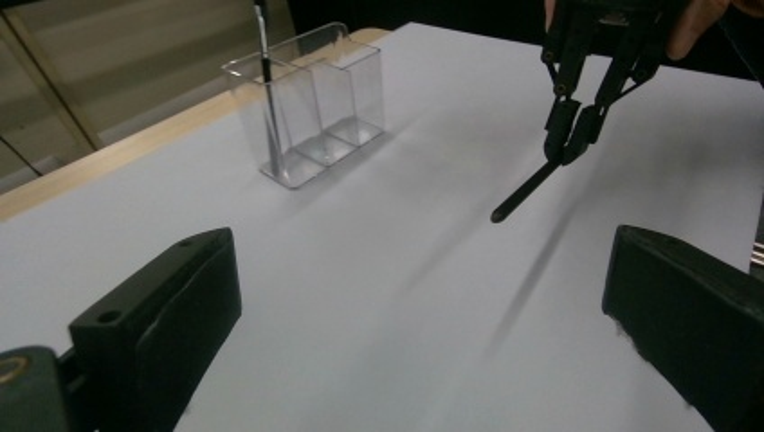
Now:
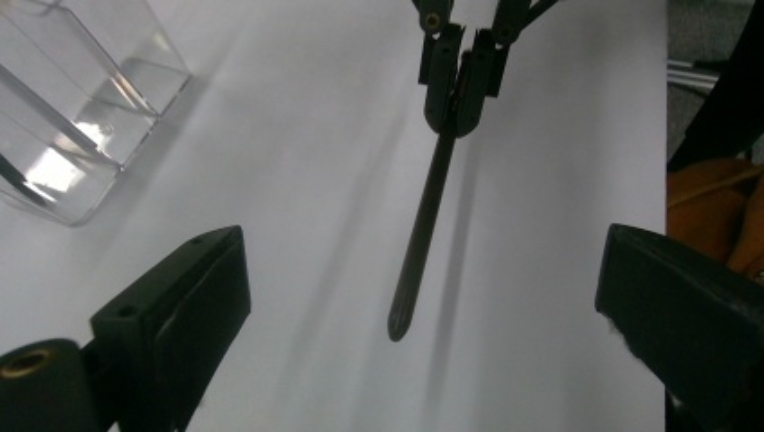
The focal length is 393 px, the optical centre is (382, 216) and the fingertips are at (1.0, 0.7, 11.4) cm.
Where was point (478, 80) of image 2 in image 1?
[582, 127]
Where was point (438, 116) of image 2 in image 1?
[552, 148]
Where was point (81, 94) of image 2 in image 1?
[317, 128]
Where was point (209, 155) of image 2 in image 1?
[383, 173]
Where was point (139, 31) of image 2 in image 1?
[370, 98]
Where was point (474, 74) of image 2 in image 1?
[580, 123]
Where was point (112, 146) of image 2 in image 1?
[325, 156]
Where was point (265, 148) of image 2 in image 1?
[422, 176]
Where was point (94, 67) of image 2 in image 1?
[339, 113]
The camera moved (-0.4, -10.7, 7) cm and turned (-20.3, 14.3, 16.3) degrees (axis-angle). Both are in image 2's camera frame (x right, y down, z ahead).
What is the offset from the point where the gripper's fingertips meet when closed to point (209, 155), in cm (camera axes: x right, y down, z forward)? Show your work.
Match in image 1: (383, 173)
Lens distortion: small
Without the rotation = (383, 173) rotated by (20.3, -14.3, -16.3) degrees = (241, 33)
Shift in y = 33 - 155 = -122 px
Pixels from centre = 33 - 216 = -183 px
Depth = (focal length * move down - pixels from centre * move ahead) / shift = (393 * (-10.7) - (-183) * 7) / (-122) = (-4205.1 - (-1281)) / (-122) = -2924.1 / (-122) = 24.0 cm
Right of the camera = (x - centre x) * depth / focal length = (209 - 382) * 24.0 / 393 = -10.6 cm
Down from the camera = (y - centre y) * depth / focal length = (155 - 216) * 24.0 / 393 = -3.7 cm
From the fingertips = (right, down, depth) - fingertips = (-10.6, -3.7, 24.0) - (1.0, 0.7, 11.4) = (-11.6, -4.4, 12.6) cm
If I closed now, would that point be between the fingertips? no
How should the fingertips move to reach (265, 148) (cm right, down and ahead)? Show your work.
Match in image 1: (422, 176)
Lens distortion: small
Without the rotation = (422, 176) rotated by (20.3, -14.3, -16.3) degrees = (286, 27)
Shift in y = 27 - 148 = -121 px
Pixels from centre = 27 - 216 = -189 px
Depth = (focal length * move down - pixels from centre * move ahead) / shift = (393 * (-10.7) - (-189) * 7) / (-121) = (-4205.1 - (-1323)) / (-121) = -2882.1 / (-121) = 23.8 cm
Right of the camera = (x - centre x) * depth / focal length = (265 - 382) * 23.8 / 393 = -7.1 cm
Down from the camera = (y - centre y) * depth / focal length = (148 - 216) * 23.8 / 393 = -4.1 cm
From the fingertips = (right, down, depth) - fingertips = (-7.1, -4.1, 23.8) - (1.0, 0.7, 11.4) = (-8.1, -4.8, 12.4) cm
If I closed now, would that point be between the fingertips? no
